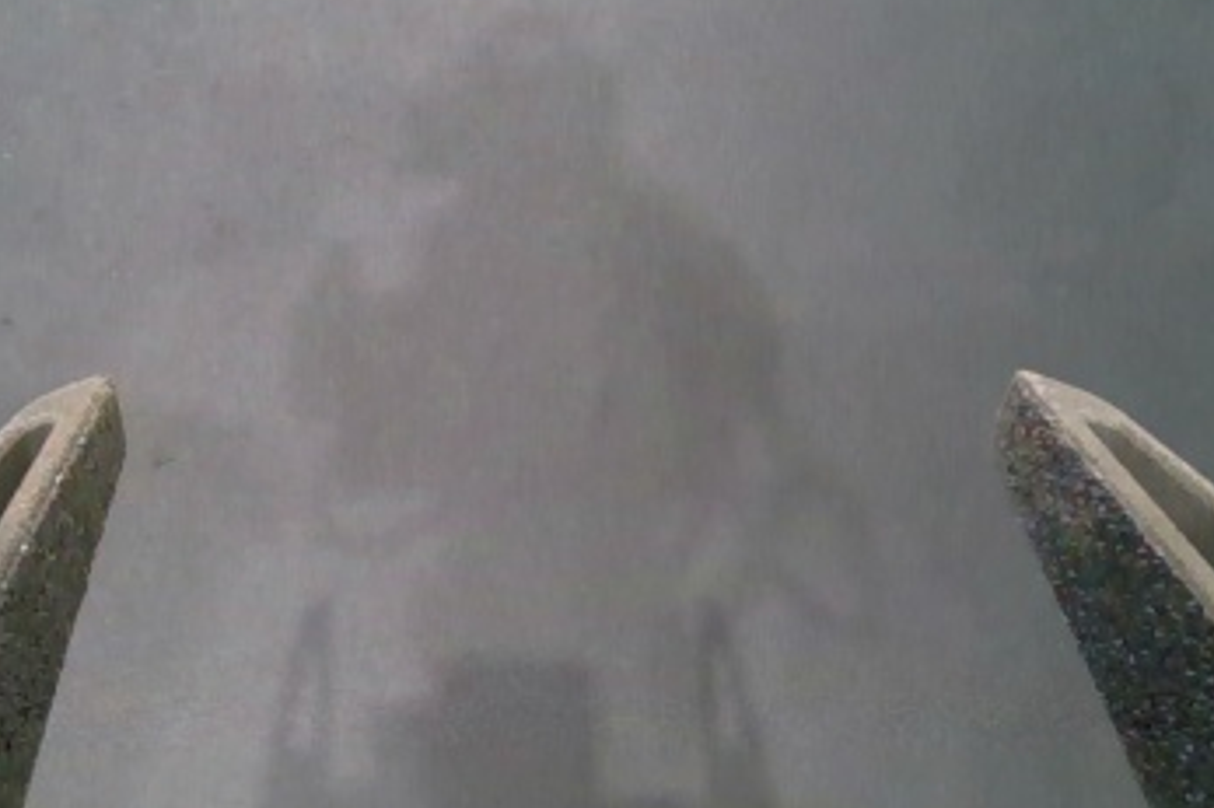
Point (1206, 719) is 0.215m above the table.
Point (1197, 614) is 0.215m above the table.
